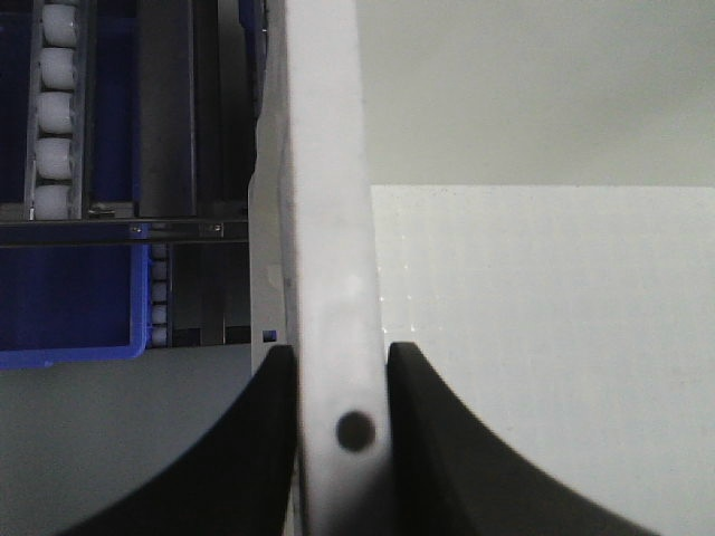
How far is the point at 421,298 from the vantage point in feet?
1.11

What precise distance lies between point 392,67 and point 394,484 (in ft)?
0.61

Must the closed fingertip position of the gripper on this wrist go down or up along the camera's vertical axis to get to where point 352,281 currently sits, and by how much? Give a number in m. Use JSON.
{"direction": "up", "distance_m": 0.023}

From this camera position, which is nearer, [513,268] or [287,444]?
[287,444]

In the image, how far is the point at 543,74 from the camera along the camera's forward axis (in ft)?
0.83

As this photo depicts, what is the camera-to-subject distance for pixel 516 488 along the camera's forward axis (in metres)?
0.07

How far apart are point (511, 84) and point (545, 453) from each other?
0.706ft

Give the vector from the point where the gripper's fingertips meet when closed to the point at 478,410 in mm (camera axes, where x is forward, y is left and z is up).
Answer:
(194, -75, -64)

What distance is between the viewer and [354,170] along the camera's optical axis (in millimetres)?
108

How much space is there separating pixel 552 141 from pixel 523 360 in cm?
13.0

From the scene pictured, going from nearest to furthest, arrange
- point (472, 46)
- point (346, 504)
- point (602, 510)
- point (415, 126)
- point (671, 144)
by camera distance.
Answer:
1. point (602, 510)
2. point (346, 504)
3. point (472, 46)
4. point (415, 126)
5. point (671, 144)

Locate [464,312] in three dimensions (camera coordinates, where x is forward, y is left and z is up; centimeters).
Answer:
(33.8, -7.2, -4.2)

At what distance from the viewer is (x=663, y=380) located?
351 mm

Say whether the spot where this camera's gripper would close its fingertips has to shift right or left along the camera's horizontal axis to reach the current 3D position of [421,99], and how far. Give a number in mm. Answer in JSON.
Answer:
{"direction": "right", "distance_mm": 36}

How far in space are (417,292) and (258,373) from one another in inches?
9.68

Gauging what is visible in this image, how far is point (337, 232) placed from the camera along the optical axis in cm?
10.4

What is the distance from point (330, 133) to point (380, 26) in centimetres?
12.1

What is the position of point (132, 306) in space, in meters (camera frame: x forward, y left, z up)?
(0.822, 0.316, -0.093)

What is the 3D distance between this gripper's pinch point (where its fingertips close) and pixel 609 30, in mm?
196

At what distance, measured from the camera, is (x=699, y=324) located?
357 millimetres

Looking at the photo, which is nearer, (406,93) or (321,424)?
(321,424)

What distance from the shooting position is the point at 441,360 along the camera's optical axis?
0.33 metres

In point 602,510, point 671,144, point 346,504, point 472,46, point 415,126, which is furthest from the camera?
point 671,144

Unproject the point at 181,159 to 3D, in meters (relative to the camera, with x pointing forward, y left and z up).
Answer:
(0.387, 0.115, 0.059)

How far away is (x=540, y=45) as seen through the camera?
0.769ft

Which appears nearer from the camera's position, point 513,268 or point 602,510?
point 602,510

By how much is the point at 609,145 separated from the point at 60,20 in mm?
397
